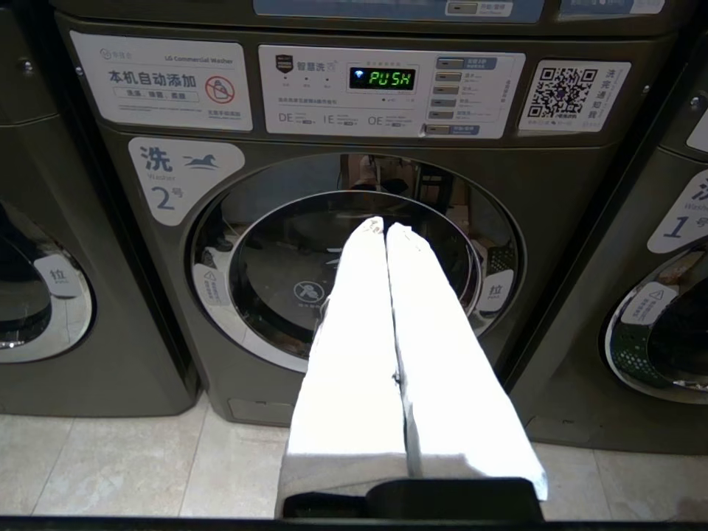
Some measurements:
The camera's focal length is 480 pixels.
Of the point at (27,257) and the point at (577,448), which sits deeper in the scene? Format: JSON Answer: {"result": "point at (577,448)"}
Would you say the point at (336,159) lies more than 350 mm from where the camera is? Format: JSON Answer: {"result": true}
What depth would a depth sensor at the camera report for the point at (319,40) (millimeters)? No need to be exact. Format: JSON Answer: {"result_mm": 493}
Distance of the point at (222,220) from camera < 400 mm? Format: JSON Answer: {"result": false}
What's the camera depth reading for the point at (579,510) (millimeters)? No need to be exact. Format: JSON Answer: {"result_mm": 1138}
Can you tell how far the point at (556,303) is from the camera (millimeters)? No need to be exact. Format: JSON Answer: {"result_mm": 883}
